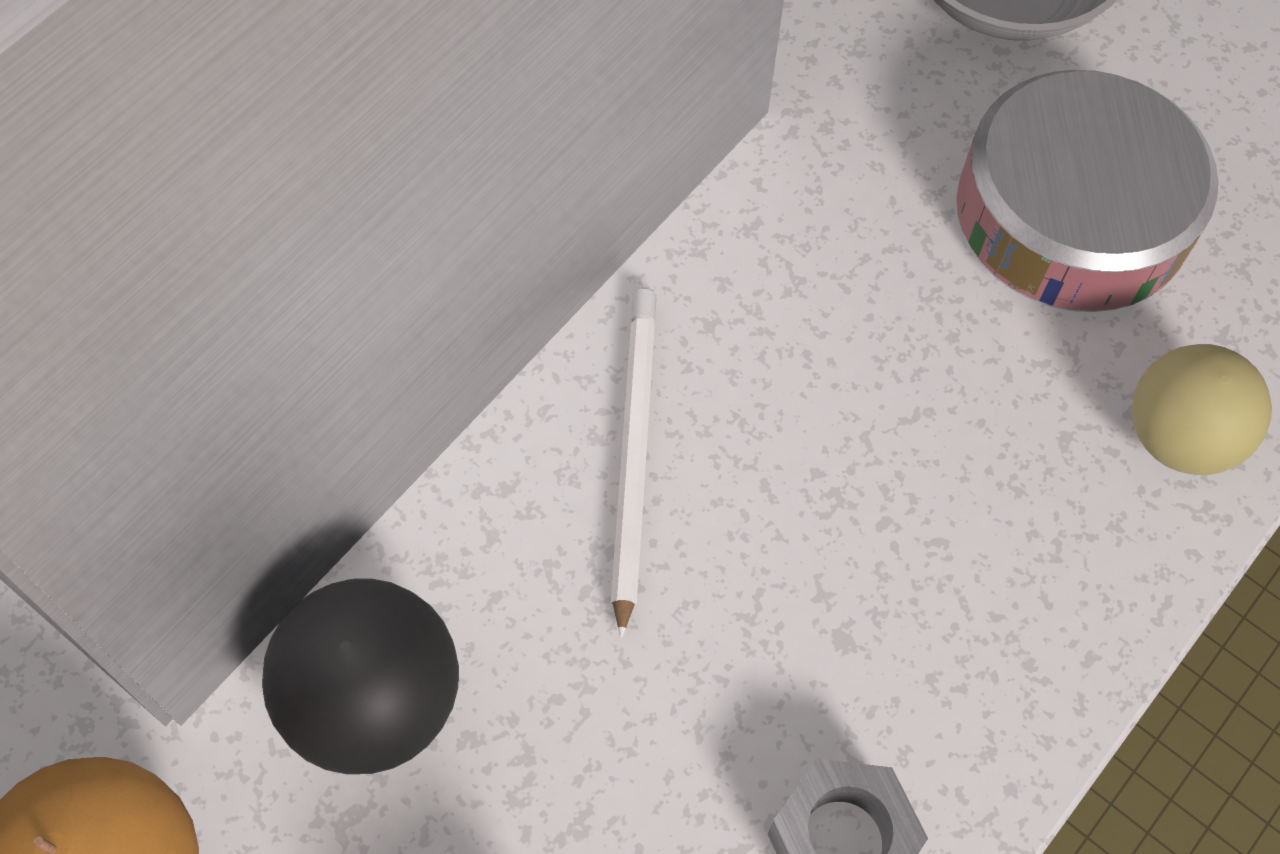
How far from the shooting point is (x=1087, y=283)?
1.662 feet

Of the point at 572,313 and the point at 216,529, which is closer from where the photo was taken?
the point at 216,529

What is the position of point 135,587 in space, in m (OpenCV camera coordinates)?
(-0.130, 0.041, 0.385)

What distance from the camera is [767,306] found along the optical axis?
1.731 feet

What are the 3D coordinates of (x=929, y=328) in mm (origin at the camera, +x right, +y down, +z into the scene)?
(102, -35, 524)

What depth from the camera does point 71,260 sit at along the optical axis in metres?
0.29

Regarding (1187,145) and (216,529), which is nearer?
(216,529)

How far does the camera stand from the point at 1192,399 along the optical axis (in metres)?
0.47

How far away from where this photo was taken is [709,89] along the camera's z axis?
0.50m

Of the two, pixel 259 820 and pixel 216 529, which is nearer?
pixel 216 529

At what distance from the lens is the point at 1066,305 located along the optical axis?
52.1 cm

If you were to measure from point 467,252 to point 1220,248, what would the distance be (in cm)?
28.4

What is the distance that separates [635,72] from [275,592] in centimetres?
19.2

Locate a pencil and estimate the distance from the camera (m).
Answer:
(633, 458), 0.492 m

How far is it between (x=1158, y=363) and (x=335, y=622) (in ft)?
0.89

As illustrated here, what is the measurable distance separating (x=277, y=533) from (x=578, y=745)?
112 mm

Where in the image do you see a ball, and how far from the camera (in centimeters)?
[360,676], 41.0 centimeters

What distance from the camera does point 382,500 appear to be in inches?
19.03

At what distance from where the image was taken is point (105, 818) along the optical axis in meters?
0.40
